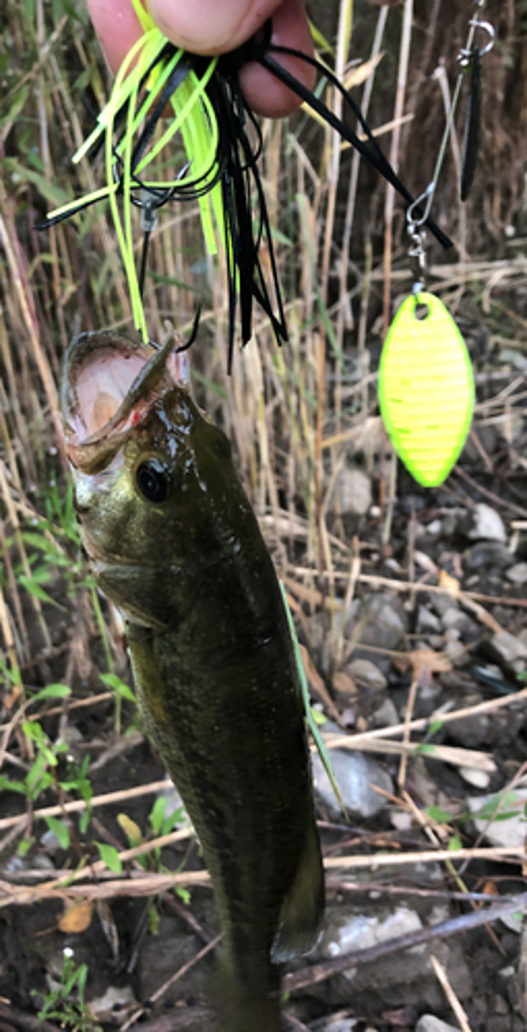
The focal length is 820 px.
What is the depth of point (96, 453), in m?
0.170
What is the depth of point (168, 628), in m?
0.186
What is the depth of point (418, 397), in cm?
17.7
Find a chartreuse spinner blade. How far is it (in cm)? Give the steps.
Location: (426, 389)
Edges: (422, 292), (430, 486)
Apparent span = √((430 − 422)² + (486 − 292)²) = 194 px
True span ≈ 4.2 cm
Depth = focal length × true span / apparent span = 820 × 4.2 / 194 = 17.8 cm
